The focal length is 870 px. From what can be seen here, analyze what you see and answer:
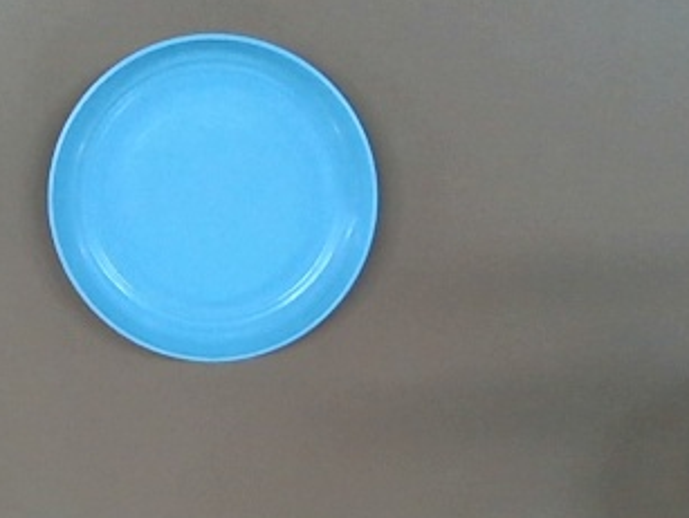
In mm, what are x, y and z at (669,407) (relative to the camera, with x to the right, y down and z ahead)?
(216, 100, 614)

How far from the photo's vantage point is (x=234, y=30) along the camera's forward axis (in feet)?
1.722

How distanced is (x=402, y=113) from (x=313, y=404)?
196mm

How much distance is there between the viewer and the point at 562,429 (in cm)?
60.6

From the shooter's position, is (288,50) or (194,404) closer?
(288,50)

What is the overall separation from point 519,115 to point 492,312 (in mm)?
125

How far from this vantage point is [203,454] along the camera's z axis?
0.574 m

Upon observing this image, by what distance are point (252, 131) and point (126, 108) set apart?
0.077m

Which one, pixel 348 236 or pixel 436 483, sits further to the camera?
pixel 436 483

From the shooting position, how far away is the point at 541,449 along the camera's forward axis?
23.90 inches

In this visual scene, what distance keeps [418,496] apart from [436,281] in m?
0.151

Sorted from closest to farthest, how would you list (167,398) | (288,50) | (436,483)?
1. (288,50)
2. (167,398)
3. (436,483)

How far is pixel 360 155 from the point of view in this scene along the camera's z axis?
535 mm

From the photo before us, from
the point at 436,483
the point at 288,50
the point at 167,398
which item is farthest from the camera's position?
the point at 436,483

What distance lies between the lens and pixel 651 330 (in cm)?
60.1

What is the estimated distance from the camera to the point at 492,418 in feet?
1.961

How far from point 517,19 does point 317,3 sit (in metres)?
0.120

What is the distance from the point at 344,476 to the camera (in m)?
0.591

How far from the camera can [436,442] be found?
0.595m

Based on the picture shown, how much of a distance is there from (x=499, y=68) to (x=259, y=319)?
212 millimetres

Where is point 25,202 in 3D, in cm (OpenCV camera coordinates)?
(-19.9, -3.6, 52.5)

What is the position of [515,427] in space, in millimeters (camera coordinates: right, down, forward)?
(113, 114, 601)
